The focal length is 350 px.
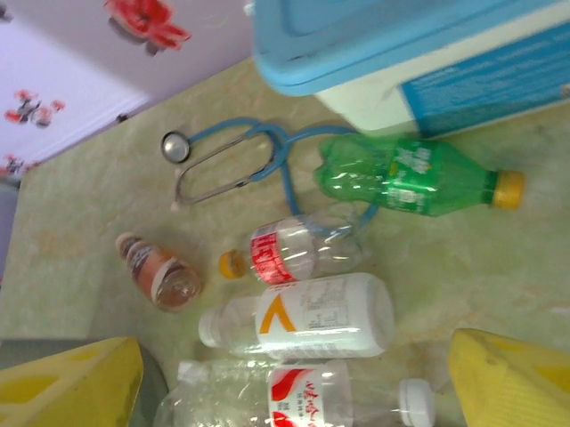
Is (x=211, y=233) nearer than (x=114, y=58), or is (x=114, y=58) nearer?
(x=211, y=233)

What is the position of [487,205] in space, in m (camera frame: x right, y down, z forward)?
(0.168, -0.008, 0.288)

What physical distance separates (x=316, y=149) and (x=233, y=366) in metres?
0.25

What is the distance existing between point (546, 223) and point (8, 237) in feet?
3.25

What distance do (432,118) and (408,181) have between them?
0.06m

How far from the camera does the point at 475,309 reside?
275 mm

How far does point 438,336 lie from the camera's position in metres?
0.28

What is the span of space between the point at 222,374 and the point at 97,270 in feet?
0.97

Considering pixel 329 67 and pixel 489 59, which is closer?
pixel 329 67

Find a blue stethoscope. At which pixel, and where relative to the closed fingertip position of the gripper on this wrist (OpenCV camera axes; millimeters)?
(280,149), offset (-9, -112, 314)

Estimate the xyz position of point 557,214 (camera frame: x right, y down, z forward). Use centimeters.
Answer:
(20.7, 0.1, 26.3)

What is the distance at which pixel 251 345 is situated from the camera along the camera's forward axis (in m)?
0.31

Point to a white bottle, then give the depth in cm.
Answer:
(312, 316), 27.2 cm

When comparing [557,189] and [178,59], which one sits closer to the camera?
[557,189]

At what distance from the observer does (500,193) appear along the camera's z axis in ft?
0.83

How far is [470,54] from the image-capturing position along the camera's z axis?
20.1 centimetres

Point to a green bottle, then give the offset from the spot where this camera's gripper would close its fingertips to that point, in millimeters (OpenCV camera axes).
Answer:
(410, 173), offset (92, -67, 171)

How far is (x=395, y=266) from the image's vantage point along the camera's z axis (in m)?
0.32

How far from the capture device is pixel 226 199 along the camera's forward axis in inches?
17.27

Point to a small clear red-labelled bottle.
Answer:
(303, 249)

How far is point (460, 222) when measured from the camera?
29.6 cm
